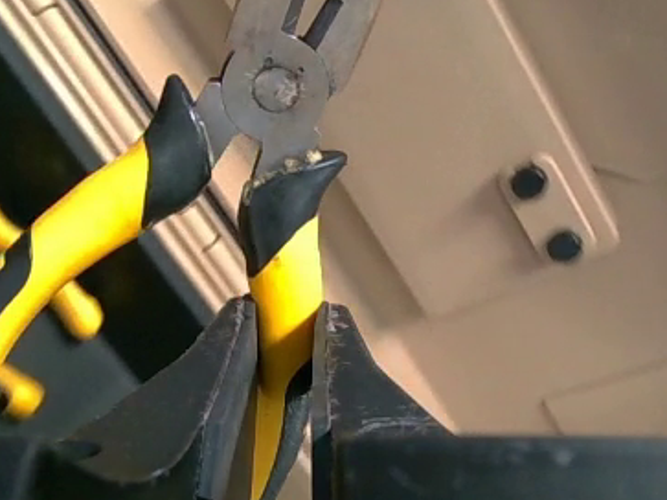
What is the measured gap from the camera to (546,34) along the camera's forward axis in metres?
0.26

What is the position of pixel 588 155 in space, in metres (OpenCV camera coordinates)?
(0.097, -0.036, 0.274)

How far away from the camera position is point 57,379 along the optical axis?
270 mm

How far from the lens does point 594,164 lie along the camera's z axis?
27.5 centimetres

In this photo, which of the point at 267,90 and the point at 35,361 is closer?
the point at 267,90

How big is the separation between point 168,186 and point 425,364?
239 millimetres

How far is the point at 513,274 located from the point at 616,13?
0.10 m

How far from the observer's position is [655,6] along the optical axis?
244 millimetres

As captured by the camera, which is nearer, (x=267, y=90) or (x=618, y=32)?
(x=267, y=90)

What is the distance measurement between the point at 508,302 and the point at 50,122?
0.654 ft

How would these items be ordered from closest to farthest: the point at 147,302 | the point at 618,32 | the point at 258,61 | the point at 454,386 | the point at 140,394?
the point at 140,394 → the point at 258,61 → the point at 618,32 → the point at 147,302 → the point at 454,386

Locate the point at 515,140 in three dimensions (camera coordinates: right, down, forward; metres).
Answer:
(0.065, -0.039, 0.260)

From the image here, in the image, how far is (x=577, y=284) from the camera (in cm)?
30.3

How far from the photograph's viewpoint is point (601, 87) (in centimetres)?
26.1

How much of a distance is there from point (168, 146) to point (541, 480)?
0.339ft

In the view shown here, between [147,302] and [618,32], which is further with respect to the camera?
[147,302]

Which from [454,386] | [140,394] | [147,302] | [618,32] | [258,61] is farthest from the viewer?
[454,386]

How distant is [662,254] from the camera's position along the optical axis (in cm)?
28.7

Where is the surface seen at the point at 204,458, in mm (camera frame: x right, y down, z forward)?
(-14, 22, 77)

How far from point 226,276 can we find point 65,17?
116 mm

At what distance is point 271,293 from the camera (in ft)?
0.42

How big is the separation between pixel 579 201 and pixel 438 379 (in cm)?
12.0

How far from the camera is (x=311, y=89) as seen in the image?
0.429ft
